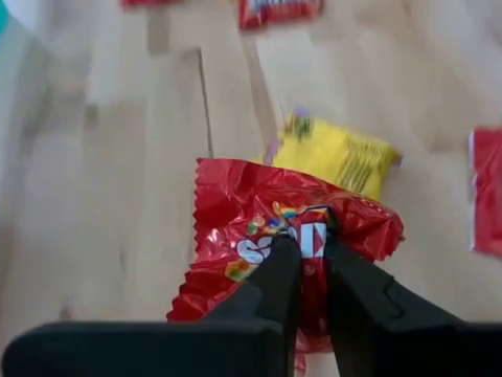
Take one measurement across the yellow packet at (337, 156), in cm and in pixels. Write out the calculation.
Real size ≈ 6.3 cm
Edges: (279, 135), (386, 174)
Size in pixels = √((386 - 279)² + (174 - 135)²) = 114 px
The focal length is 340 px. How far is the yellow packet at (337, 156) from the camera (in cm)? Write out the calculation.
Distance = focal length · real size / size in pixels = 340 · 6.3 / 114 = 18.8 cm
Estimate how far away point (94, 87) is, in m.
0.254
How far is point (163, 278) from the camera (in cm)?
17.6
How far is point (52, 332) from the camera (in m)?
0.035
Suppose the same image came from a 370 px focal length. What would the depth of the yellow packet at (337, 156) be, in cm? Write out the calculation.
Distance = focal length · real size / size in pixels = 370 · 6.3 / 114 = 20.4 cm
